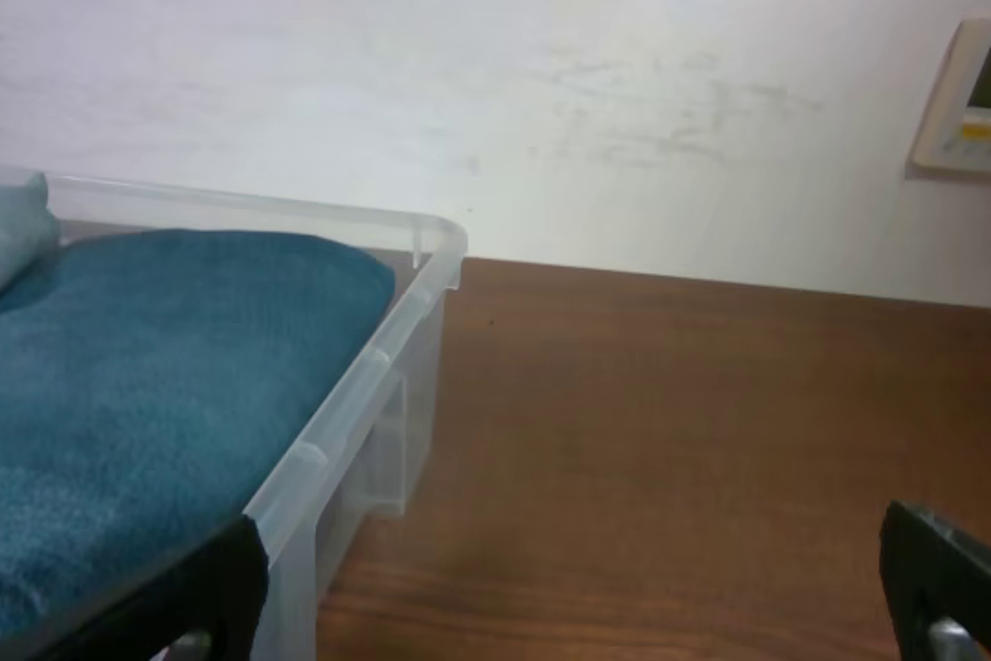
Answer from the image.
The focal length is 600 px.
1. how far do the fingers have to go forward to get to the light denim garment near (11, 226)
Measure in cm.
21.2 centimeters.
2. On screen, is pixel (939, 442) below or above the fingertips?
Above.
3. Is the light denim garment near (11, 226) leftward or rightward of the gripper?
Left.
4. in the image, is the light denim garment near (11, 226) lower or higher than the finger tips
Higher.
